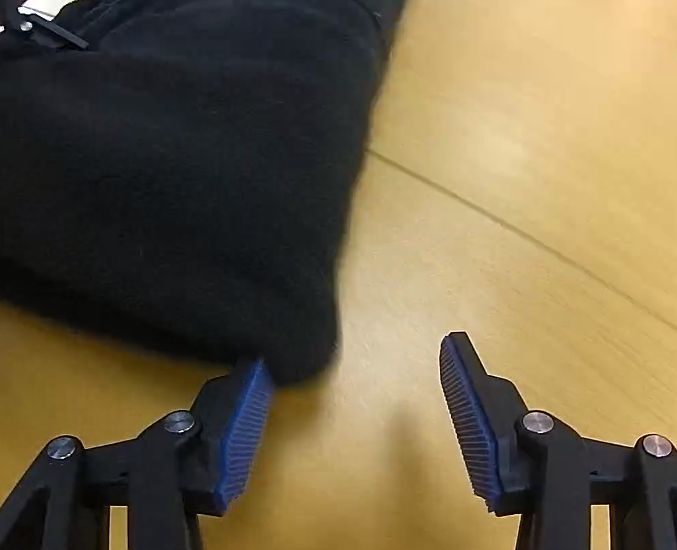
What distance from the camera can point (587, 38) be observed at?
25.9 centimetres

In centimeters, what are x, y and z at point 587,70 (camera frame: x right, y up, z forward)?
(18.1, 14.6, 24.0)

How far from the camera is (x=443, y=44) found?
0.804 ft

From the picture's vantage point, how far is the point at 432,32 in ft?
0.824

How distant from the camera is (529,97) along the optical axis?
22.4cm

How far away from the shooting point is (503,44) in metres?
0.247

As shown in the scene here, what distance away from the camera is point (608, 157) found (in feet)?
0.670

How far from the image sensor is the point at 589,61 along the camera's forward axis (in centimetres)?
24.5

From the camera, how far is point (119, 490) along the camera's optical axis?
68 mm

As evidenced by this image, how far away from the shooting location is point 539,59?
242mm

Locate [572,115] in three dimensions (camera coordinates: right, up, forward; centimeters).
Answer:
(14.5, 9.7, 21.8)

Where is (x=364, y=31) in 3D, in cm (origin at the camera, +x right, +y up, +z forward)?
(1.2, 12.1, 18.5)
